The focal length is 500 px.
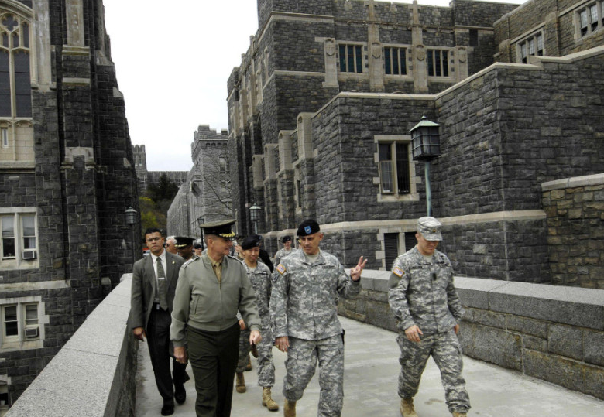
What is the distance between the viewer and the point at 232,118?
37.3 metres

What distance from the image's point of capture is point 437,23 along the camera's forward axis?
30.1 meters

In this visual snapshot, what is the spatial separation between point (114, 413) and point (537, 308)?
4400 mm

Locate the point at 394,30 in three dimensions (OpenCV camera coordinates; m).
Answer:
(5.32, -10.29, 29.15)

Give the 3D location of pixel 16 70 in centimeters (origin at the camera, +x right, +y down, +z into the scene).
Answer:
(-1125, -546, 1917)

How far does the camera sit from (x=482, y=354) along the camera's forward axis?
6.40m

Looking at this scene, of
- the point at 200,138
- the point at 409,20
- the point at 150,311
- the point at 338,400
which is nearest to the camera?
the point at 338,400

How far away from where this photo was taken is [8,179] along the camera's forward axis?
61.0ft

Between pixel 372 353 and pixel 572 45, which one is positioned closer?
pixel 372 353

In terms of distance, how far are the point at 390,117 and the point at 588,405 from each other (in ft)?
43.7

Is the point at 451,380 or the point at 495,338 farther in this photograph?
the point at 495,338

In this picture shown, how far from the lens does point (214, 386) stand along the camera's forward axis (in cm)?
365

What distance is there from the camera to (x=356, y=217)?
54.9 feet

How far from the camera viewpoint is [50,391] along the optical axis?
9.10 feet

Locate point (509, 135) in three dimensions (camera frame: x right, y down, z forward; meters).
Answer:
(5.61, -1.99, 13.74)

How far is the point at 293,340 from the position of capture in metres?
4.29

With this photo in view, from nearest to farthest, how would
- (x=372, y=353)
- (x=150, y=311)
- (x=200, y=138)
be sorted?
1. (x=150, y=311)
2. (x=372, y=353)
3. (x=200, y=138)

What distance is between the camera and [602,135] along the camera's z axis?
47.9 feet

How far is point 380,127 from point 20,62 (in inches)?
561

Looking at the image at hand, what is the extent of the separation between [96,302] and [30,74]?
9.33 metres

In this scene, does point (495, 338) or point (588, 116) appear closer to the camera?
point (495, 338)

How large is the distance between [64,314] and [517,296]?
697 inches

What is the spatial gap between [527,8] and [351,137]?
17.1 m
